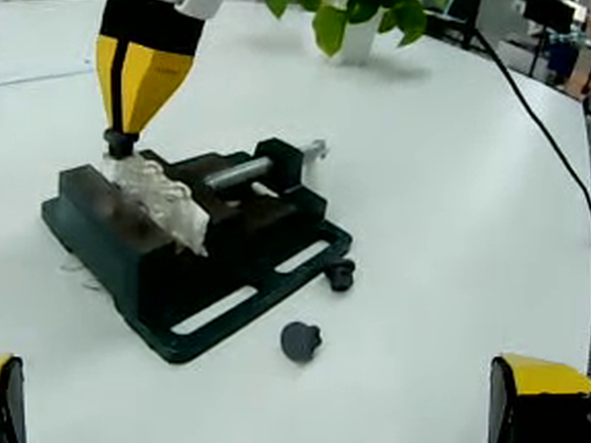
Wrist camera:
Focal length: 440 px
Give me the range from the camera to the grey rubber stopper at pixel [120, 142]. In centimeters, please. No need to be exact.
20
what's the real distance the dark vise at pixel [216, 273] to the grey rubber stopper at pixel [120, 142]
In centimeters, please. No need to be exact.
8
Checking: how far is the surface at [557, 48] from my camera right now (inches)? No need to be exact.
160
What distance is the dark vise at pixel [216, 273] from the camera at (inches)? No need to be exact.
9
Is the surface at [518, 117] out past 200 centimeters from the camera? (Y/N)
N.
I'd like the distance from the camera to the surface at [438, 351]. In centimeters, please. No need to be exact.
23
